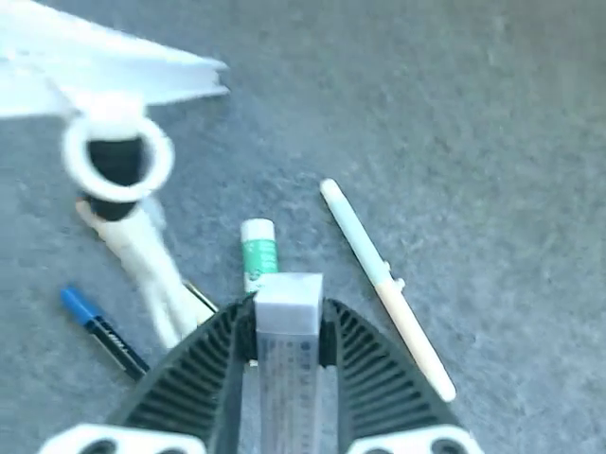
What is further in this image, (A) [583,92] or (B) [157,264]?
(A) [583,92]

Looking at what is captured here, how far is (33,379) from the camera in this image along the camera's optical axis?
0.237 metres

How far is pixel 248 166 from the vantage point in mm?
277

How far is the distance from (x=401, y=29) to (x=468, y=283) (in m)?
0.192

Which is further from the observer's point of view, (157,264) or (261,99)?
(261,99)

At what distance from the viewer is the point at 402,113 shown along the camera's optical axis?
29.4 cm

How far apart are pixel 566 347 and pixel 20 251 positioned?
0.327m

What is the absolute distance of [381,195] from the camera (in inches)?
10.63

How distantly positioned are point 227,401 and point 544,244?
23.9 cm

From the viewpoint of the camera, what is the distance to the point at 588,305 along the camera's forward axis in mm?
252

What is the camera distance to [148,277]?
0.810 ft

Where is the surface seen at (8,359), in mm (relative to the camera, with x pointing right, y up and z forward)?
(-172, -75, 240)

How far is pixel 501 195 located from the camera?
0.898ft

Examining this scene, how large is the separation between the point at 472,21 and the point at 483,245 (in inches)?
6.92

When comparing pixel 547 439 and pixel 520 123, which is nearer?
pixel 547 439

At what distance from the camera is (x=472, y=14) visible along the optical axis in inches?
12.67

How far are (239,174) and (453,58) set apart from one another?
0.578ft

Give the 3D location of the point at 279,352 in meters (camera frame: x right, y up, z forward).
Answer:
(-0.009, -0.034, 0.116)

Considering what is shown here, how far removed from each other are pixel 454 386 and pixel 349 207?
11.7 cm

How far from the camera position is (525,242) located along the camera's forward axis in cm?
26.4

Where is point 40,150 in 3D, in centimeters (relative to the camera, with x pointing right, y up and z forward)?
(-18.0, 5.0, 28.2)
